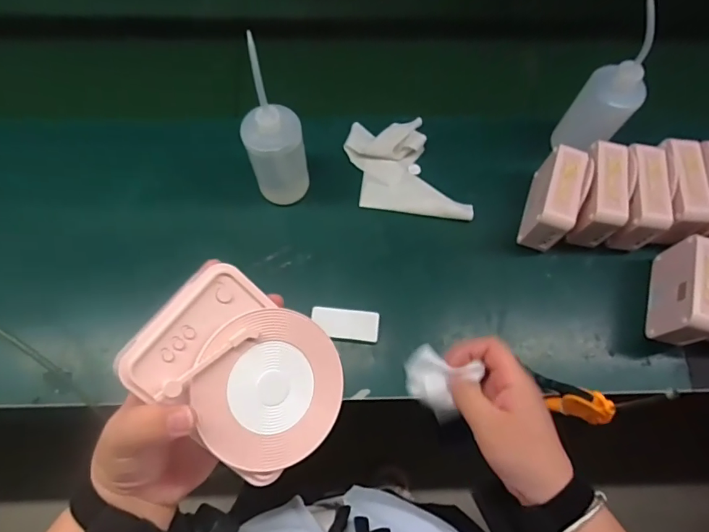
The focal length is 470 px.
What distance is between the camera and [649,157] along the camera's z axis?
2.056 ft

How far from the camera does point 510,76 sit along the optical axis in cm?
86.8

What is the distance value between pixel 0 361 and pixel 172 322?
527 mm

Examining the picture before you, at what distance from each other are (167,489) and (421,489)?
103.9 centimetres

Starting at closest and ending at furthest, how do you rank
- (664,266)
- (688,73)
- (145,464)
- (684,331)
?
(145,464) → (684,331) → (664,266) → (688,73)

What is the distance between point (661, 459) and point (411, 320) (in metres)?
1.147

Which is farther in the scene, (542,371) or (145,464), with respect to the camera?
(542,371)

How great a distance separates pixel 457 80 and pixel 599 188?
1.395 feet

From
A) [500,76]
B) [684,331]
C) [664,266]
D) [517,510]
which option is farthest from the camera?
[500,76]

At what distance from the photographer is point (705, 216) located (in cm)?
60.8

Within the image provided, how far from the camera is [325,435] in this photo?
1.069ft

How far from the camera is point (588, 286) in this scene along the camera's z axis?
0.665 meters

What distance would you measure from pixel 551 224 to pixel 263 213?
0.408m

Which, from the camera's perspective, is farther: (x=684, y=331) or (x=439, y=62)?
(x=439, y=62)

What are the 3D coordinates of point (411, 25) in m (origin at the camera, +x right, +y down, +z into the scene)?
(0.111, -0.467, 0.920)

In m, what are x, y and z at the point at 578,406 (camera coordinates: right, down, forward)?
(0.275, 0.172, 0.579)

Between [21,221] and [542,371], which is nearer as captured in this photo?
[542,371]

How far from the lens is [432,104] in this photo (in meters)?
0.978

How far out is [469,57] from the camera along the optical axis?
2.954 feet

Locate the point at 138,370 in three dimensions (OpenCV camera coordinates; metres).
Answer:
(-0.126, 0.061, 0.280)

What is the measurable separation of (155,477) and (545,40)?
2.832 ft

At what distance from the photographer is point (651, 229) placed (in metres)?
0.613

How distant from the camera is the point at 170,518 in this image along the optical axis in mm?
333
